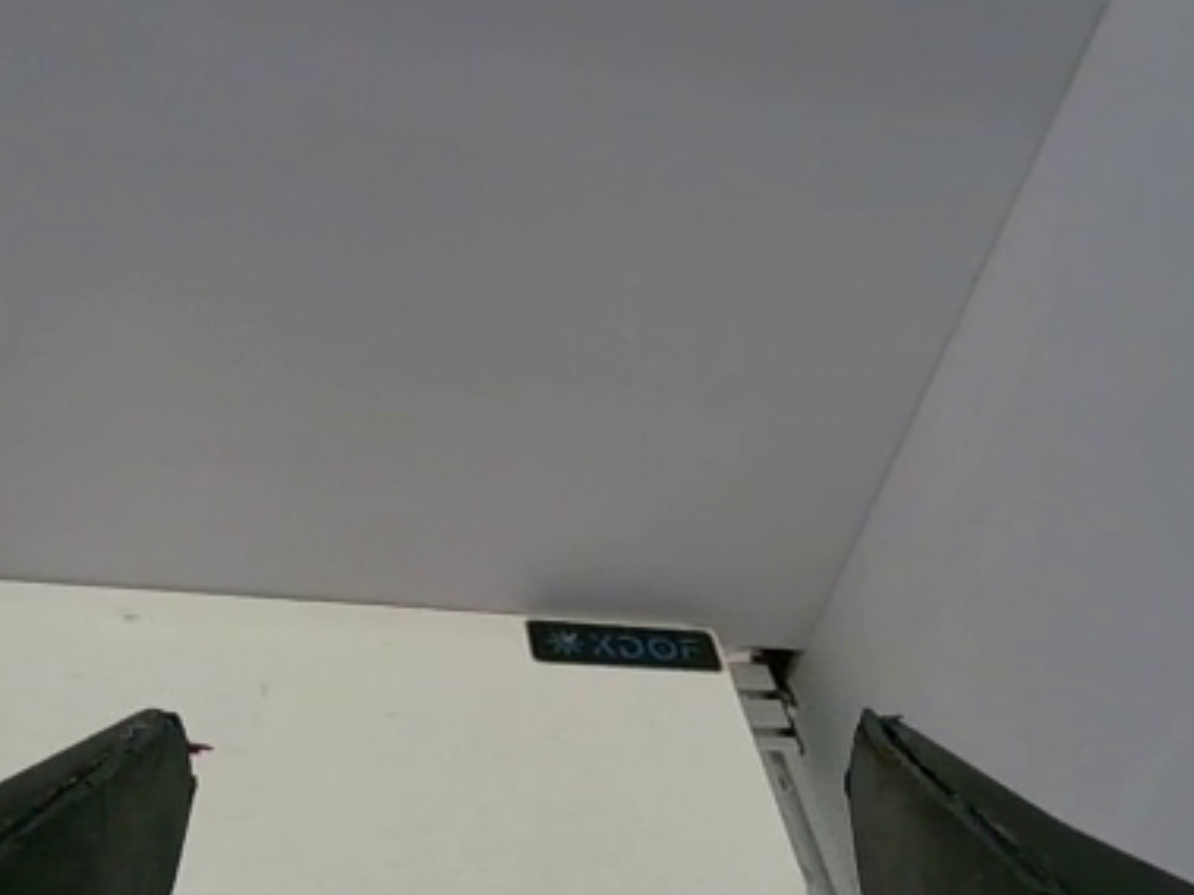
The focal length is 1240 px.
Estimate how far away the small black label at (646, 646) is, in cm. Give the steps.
Real span ≈ 10.9 cm
Endpoints: (529, 640), (715, 651)
Apparent span = √((715 − 529)² + (651 − 640)²) = 186 px
Distance = focal length × real span / apparent span = 1240 × 10.9 / 186 = 72.7 cm
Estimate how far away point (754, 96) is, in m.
0.52
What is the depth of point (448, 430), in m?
0.61
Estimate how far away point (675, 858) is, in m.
0.59
